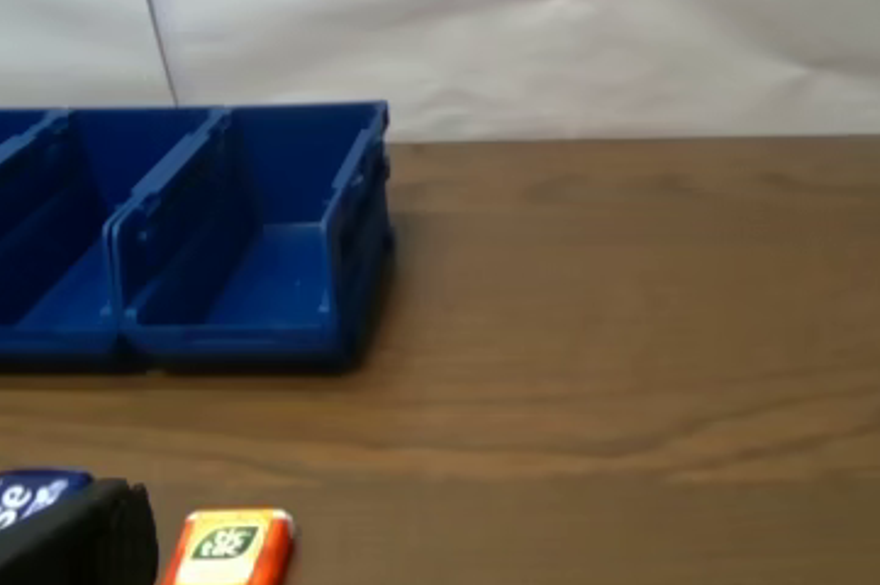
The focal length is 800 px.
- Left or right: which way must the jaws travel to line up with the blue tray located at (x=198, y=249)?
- Left
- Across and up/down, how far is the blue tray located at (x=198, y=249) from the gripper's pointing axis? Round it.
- Left by 18 centimetres; down by 12 centimetres
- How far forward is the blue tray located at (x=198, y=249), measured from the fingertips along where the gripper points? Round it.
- Roughly 29 centimetres
